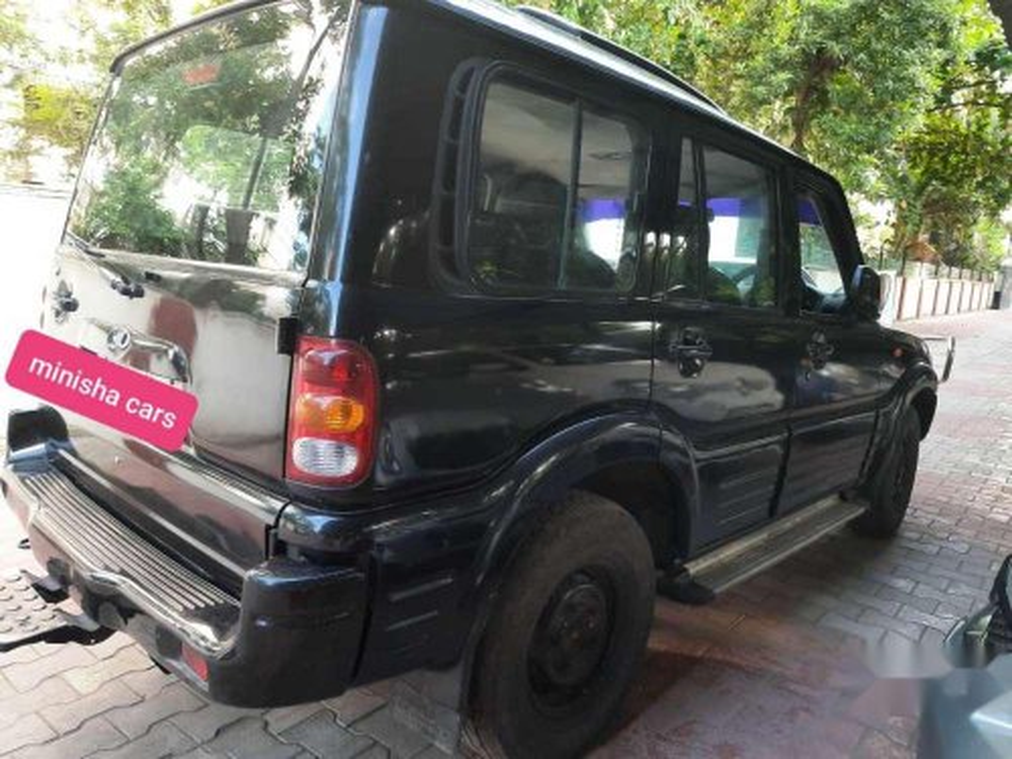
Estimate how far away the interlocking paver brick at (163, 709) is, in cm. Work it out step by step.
Opposite edges: (100, 712), (216, 717)
True size ~ 38.1 cm
Size in the image = sqrt((216 - 100)**2 + (717 - 712)**2) = 116 px
Focal length ~ 800 px
Distance = focal length * true size / size in the image = 800 * 38.1 / 116 = 262.8 cm
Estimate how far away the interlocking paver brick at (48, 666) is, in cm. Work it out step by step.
Opposite edges: (0, 664), (96, 662)
True size ~ 34.0 cm
Size in the image = sqrt((96 - 0)**2 + (664 - 662)**2) = 96 px
Distance = focal length * true size / size in the image = 800 * 34.0 / 96 = 283.3 cm
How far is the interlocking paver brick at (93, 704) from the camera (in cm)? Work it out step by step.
Opposite edges: (35, 707), (149, 690)
True size ~ 37.8 cm
Size in the image = sqrt((149 - 35)**2 + (707 - 690)**2) = 115 px
Distance = focal length * true size / size in the image = 800 * 37.8 / 115 = 263.0 cm
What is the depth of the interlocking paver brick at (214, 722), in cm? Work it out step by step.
Opposite edges: (190, 739), (257, 713)
True size ~ 23.3 cm
Size in the image = sqrt((257 - 190)**2 + (739 - 713)**2) = 72 px
Distance = focal length * true size / size in the image = 800 * 23.3 / 72 = 258.9 cm
